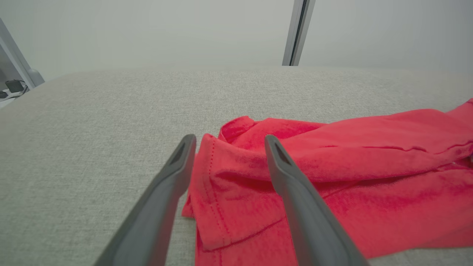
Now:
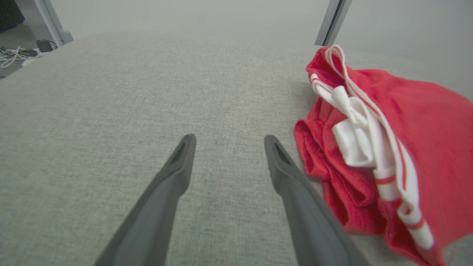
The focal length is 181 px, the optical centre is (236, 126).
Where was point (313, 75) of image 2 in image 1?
moved
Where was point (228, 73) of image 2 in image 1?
[189, 109]
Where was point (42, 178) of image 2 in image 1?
out of view
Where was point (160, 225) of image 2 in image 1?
on the gripper
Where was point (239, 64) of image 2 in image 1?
[201, 97]
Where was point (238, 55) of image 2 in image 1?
[201, 87]
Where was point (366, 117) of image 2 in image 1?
moved
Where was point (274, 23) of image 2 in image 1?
[242, 47]
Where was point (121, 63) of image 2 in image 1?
[81, 109]
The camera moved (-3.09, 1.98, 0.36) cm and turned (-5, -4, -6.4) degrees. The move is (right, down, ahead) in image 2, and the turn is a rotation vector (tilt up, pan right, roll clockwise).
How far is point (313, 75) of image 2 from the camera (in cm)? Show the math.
In image 1: it moved, so can't triangulate
Depth by eye ≈ 17.7 cm
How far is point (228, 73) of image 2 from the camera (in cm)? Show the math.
In image 1: (189, 109)
Lens distortion: small
With the camera's turn undone = (189, 109) rotated by (5, 4, 6.4) degrees = (205, 89)
Parallax in x = 205 - 228 = -23 px
Pixels from centre = 205 - 236 = -31 px
Depth = (focal length · move right - pixels from centre · move ahead) / parallax = (181 · (-3.09) - (-31) · 0.36) / (-23) = (-559.29 - (-11.16)) / (-23) = -548.13 / (-23) = 23.8 cm
